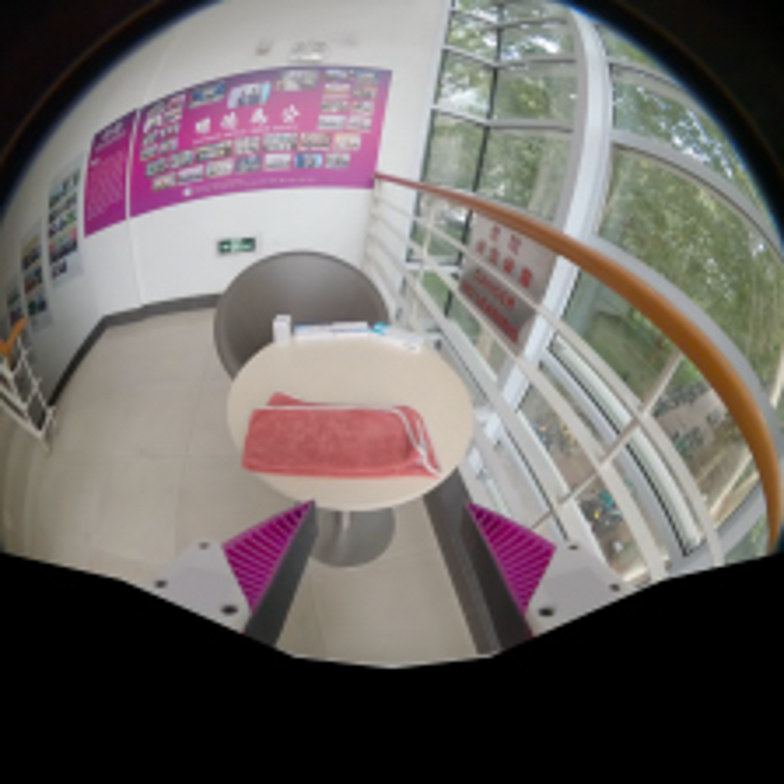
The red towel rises 2.0 in from the tabletop.
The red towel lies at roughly 22.4 in from the camera.
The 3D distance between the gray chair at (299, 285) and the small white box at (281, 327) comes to 26.3 in.
